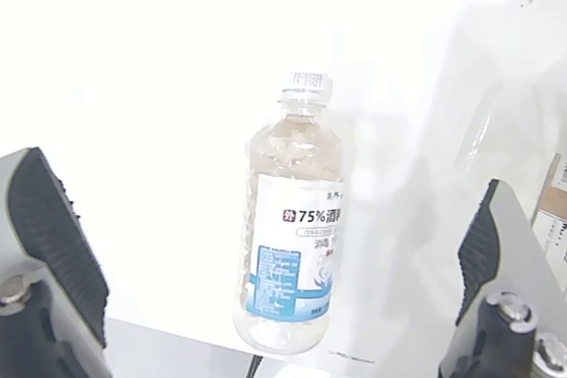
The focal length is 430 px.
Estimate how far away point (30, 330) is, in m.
0.08
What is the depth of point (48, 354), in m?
0.07
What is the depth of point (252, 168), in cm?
26.7
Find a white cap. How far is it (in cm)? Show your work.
Pixel: (301, 85)
Opposite edges: (283, 83), (331, 90)
Span in the image = √((331 − 283)² + (90 − 83)²) = 49 px
Physical span ≈ 3.1 cm
Distance = focal length × physical span / span in the image = 430 × 3.1 / 49 = 27.2 cm
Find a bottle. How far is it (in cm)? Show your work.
Pixel: (293, 158)
Opposite edges: (280, 354), (302, 73)
Span in the image = √((302 − 280)² + (354 − 73)²) = 282 px
Physical span ≈ 18.0 cm
Distance = focal length × physical span / span in the image = 430 × 18.0 / 282 = 27.4 cm
